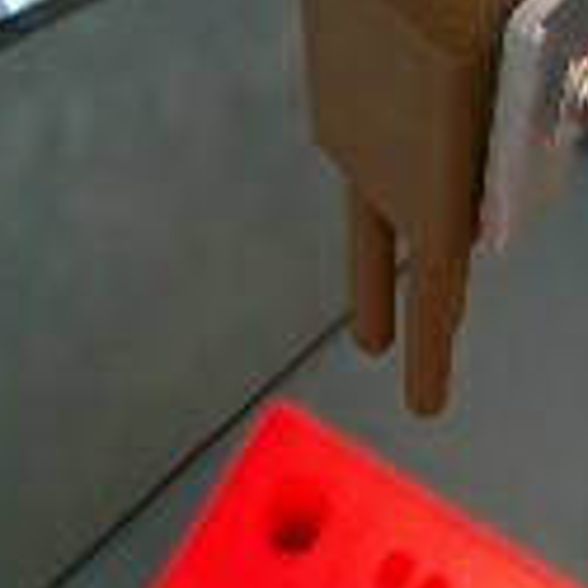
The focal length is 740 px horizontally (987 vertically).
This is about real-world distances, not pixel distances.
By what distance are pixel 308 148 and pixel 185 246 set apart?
10.3cm

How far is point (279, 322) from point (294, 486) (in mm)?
113

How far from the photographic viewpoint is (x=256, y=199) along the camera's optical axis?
489mm

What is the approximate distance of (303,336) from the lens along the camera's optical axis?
504mm

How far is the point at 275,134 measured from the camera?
0.497 metres

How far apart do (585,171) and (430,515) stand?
13.02 inches

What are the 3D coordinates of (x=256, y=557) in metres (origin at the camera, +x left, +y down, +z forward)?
(0.018, 0.099, 0.379)

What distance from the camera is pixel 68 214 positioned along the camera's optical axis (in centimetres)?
43.3

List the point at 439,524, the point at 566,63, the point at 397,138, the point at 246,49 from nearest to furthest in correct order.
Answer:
the point at 566,63
the point at 397,138
the point at 439,524
the point at 246,49

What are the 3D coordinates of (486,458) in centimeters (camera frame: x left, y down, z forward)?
(-12.3, 7.9, 46.0)

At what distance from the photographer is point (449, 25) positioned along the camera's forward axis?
0.359 ft

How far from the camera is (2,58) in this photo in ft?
1.378

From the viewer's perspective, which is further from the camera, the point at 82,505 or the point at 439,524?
the point at 82,505

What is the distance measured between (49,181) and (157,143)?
0.215 ft

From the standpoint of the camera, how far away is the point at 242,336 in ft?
1.584

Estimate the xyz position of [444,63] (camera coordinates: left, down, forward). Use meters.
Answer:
(-0.022, -0.026, 0.107)

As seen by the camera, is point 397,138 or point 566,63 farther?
point 397,138

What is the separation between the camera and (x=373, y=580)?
0.368 meters

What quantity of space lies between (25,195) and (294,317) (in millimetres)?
175

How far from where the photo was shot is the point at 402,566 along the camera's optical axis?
1.238 feet

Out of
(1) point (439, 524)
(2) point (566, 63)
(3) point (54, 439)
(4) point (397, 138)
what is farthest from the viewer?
(3) point (54, 439)

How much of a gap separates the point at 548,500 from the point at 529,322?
113 millimetres

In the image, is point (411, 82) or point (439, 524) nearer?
point (411, 82)
